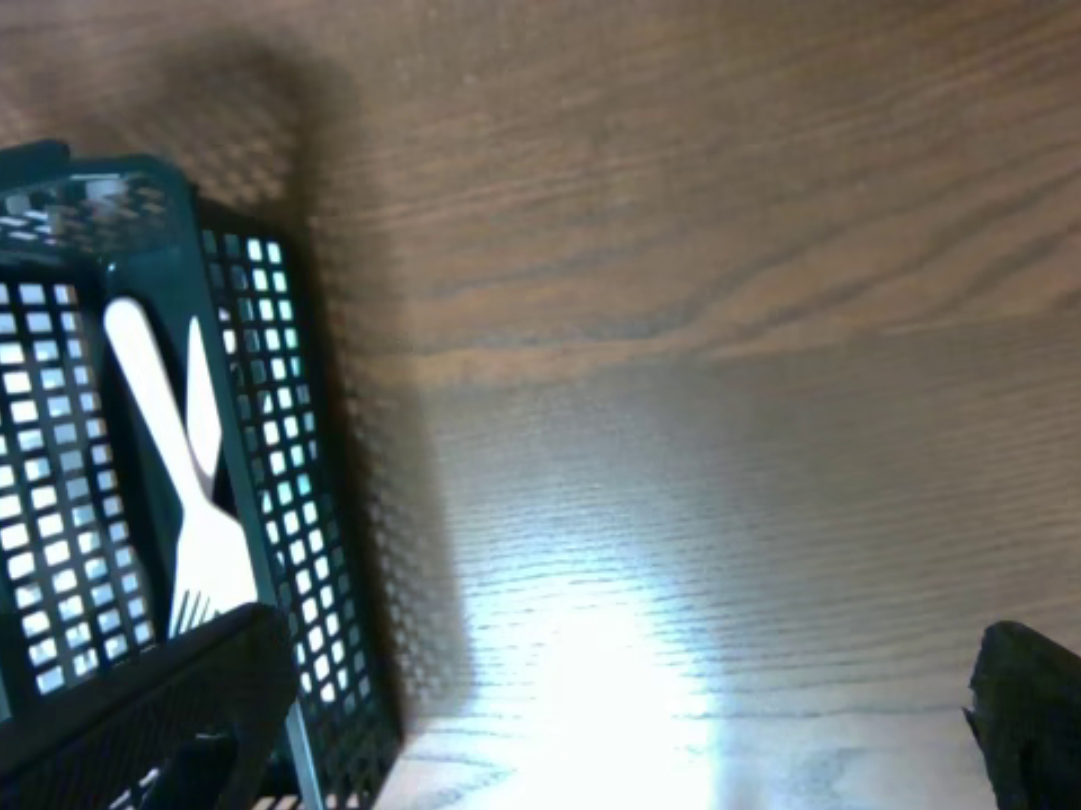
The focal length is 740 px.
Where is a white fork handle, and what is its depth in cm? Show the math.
Location: (125, 319)
Opposite edges: (117, 301), (197, 503)
Apparent size = sqrt((197 - 117)^2 + (503 - 301)^2) = 217 px
Actual size ≈ 10.1 cm
Depth = focal length * actual size / apparent size = 740 * 10.1 / 217 = 34.4 cm
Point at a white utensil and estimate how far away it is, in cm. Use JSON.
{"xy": [215, 587], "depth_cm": 33.9}
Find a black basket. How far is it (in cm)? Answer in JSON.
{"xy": [50, 233], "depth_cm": 29.2}
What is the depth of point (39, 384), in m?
0.311
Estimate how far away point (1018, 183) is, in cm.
28.8
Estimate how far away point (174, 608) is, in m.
0.346
